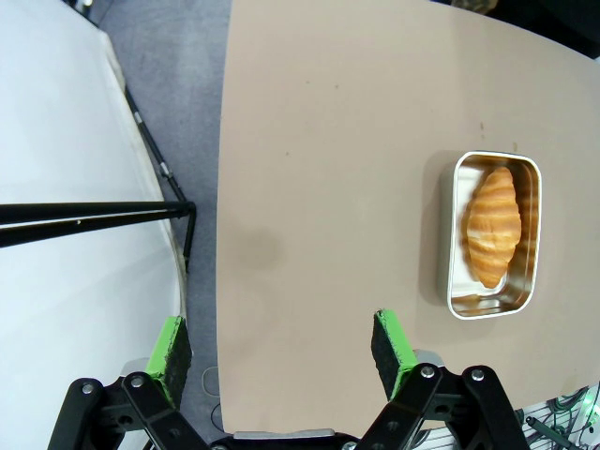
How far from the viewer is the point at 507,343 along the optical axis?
15.62 inches

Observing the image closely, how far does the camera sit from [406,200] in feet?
1.247

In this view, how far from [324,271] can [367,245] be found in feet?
0.191

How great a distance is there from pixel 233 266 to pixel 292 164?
13.4cm

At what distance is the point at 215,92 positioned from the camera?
1.198 m

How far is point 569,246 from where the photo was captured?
38.4 cm

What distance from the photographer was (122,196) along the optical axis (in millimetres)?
996

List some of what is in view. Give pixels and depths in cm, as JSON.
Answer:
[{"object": "open container", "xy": [496, 237], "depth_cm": 32.6}]

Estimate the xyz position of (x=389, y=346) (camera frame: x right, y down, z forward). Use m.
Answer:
(0.035, 0.041, 0.114)

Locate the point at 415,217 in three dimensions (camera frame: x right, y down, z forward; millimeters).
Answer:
(144, -17, 382)

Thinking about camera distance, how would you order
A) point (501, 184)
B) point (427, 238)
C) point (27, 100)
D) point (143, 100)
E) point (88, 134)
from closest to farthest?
1. point (501, 184)
2. point (427, 238)
3. point (27, 100)
4. point (88, 134)
5. point (143, 100)

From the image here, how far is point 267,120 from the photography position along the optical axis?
1.216ft

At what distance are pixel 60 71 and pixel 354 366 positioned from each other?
1127mm

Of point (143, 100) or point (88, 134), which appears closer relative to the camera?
point (88, 134)

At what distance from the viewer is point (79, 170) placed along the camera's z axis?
2.641 feet

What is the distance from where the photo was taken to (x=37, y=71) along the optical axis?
68.4 centimetres

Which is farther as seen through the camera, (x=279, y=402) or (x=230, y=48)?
(x=279, y=402)

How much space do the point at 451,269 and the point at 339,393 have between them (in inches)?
8.21
